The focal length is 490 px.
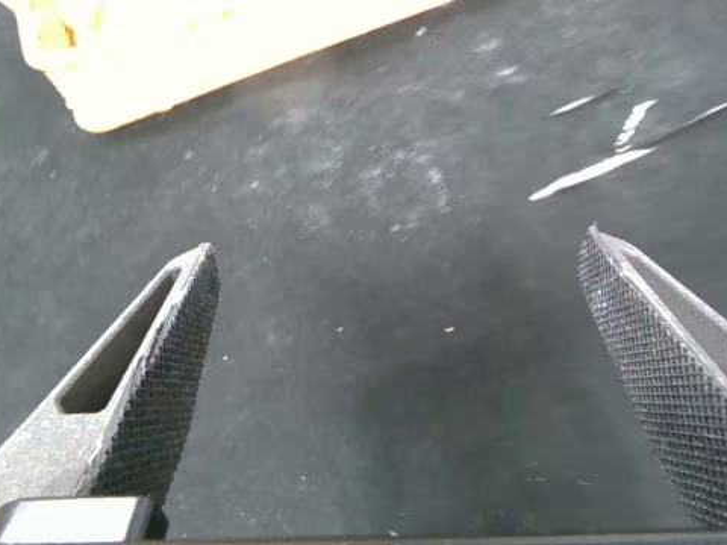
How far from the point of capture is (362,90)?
400mm

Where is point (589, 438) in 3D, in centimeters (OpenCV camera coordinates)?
(12.0, 8.8, 25.9)

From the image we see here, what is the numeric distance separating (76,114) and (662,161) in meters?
0.444

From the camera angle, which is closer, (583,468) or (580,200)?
(583,468)

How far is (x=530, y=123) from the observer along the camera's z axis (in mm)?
368

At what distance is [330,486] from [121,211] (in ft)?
0.821

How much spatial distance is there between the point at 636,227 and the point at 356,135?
0.678ft

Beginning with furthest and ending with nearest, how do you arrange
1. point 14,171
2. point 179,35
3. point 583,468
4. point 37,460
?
point 14,171 > point 179,35 > point 583,468 > point 37,460

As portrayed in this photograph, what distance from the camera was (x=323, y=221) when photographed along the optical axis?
13.44 inches

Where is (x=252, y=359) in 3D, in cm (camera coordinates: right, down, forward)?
(-6.8, 5.3, 29.6)

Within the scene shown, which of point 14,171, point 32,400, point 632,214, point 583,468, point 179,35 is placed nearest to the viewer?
point 583,468

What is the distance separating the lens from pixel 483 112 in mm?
376

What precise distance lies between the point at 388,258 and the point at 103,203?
0.728 ft

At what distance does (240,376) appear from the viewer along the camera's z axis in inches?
11.51

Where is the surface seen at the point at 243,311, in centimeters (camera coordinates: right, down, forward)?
(-7.7, 2.5, 31.3)

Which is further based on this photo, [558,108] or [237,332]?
[558,108]

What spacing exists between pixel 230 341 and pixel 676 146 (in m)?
0.334

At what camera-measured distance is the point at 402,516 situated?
0.248m

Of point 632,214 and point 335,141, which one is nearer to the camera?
point 632,214

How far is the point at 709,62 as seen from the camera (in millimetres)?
381

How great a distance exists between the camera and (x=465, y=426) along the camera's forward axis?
0.877 ft

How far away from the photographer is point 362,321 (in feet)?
0.992

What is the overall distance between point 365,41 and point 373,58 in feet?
0.079
